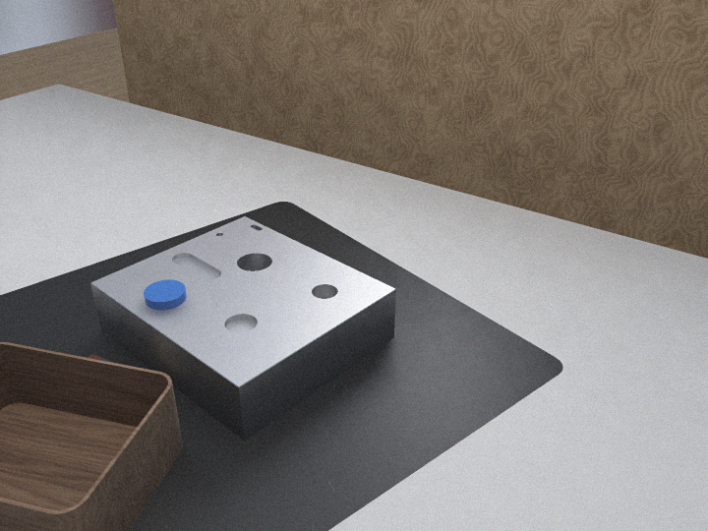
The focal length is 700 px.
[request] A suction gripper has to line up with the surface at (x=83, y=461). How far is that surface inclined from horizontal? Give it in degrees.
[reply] 0 deg
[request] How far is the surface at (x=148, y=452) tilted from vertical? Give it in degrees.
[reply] 0 deg
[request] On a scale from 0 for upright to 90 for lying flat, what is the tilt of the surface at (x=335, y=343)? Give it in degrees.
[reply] 0 deg
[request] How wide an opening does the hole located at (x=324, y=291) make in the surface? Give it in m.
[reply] 0.02 m
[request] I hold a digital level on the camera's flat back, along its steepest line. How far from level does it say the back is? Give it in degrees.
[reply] 59 deg
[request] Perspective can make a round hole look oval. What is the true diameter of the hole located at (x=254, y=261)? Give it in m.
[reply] 0.03 m
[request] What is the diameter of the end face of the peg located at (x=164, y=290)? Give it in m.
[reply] 0.03 m
